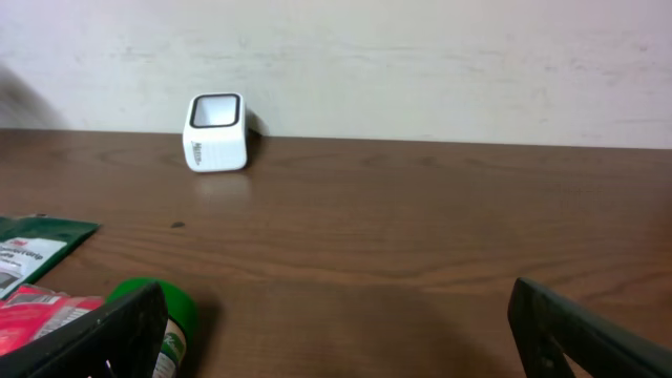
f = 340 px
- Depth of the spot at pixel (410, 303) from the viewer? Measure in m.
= 0.301
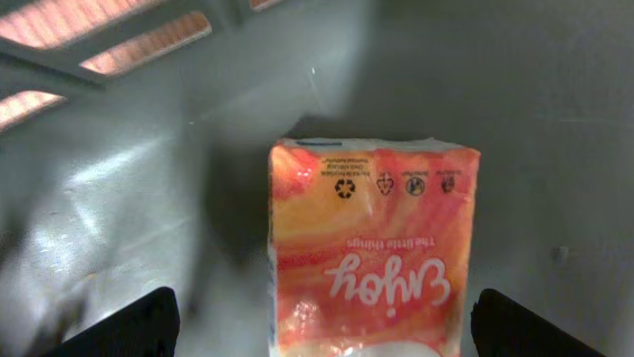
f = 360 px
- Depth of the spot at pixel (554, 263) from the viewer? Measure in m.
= 0.137
